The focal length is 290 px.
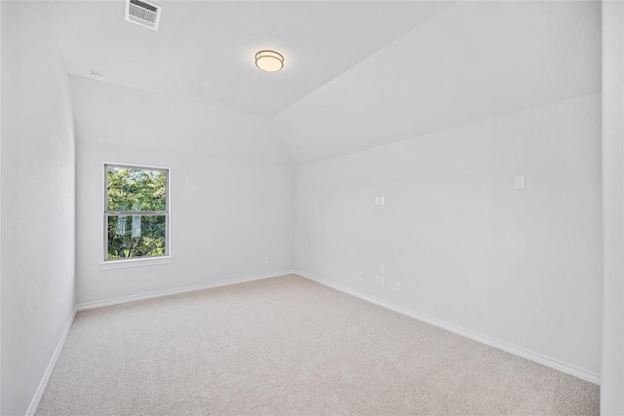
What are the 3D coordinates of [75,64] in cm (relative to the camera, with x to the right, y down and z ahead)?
(-234, -142, 292)

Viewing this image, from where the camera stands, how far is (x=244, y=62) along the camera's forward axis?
2.86m

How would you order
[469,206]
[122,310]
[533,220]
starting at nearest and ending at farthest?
1. [533,220]
2. [469,206]
3. [122,310]

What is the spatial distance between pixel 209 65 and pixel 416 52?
1.98m

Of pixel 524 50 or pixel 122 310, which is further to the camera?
pixel 122 310

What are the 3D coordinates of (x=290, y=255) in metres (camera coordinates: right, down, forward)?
(-0.46, 1.00, 6.14)

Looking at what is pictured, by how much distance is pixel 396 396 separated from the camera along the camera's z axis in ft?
7.09

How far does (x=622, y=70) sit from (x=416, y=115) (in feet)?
6.98

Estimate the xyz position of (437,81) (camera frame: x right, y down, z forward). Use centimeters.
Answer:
(122, -124, 288)

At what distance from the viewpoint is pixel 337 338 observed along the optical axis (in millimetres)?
3119

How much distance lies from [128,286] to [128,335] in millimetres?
1422

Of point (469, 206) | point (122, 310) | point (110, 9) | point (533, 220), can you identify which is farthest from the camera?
point (122, 310)

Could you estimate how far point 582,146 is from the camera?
2432mm

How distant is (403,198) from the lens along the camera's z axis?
12.9ft

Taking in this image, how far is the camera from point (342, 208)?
492cm

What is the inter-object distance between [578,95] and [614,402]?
7.52ft

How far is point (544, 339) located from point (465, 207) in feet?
4.56

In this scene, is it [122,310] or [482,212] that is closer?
[482,212]

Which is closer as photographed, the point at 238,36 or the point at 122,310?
the point at 238,36

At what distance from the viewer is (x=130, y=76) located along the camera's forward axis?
3.19 metres

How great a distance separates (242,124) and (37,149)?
2.89 m

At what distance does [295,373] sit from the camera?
2.46m

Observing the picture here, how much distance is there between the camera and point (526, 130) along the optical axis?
2760 millimetres
